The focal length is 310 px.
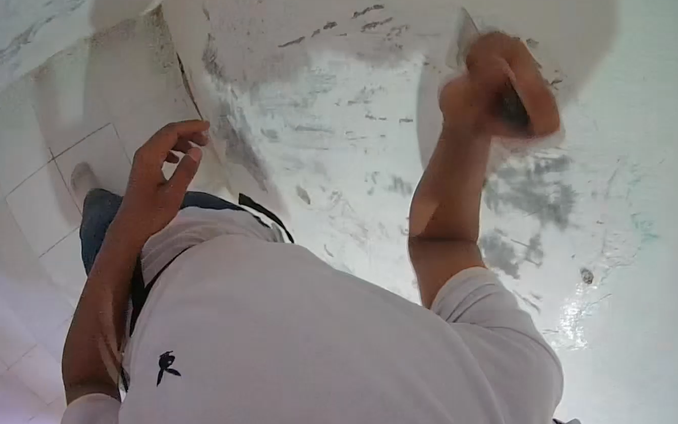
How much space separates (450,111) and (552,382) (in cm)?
24.4

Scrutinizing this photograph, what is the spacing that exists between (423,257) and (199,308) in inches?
11.37

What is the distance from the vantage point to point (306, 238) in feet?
3.28

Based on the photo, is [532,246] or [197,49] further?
[197,49]

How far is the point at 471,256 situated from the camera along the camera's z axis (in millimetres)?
378

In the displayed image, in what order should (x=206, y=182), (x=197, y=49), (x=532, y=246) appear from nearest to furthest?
(x=532, y=246) < (x=197, y=49) < (x=206, y=182)

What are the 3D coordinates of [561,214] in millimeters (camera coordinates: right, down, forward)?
(304, 3, 350)

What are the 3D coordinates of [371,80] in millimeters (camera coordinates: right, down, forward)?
(52, -213, 475)

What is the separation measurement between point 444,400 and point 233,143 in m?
1.04

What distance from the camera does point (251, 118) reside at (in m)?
0.85

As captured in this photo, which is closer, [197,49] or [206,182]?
[197,49]

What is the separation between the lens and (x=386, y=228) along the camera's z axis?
2.216 feet

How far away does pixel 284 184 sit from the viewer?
914mm

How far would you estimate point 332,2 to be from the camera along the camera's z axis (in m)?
0.43

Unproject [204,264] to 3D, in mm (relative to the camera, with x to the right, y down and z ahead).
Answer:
(-136, 53, 295)

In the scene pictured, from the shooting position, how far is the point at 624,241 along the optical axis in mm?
286

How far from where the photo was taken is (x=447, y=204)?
0.35 meters

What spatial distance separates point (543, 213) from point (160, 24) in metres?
1.40

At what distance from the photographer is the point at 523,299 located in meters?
0.47

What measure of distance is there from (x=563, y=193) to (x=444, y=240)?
0.586ft

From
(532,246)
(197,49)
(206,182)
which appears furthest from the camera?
(206,182)

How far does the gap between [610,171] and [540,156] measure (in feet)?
0.33
